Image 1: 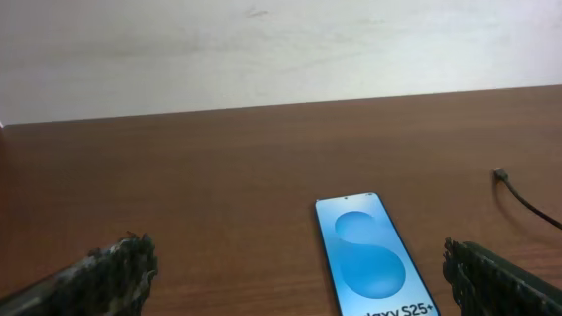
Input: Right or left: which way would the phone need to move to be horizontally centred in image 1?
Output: left
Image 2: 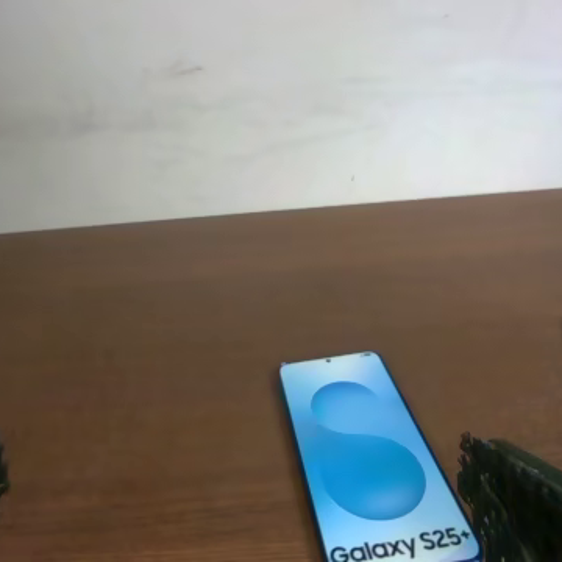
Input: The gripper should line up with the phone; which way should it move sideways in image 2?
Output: right
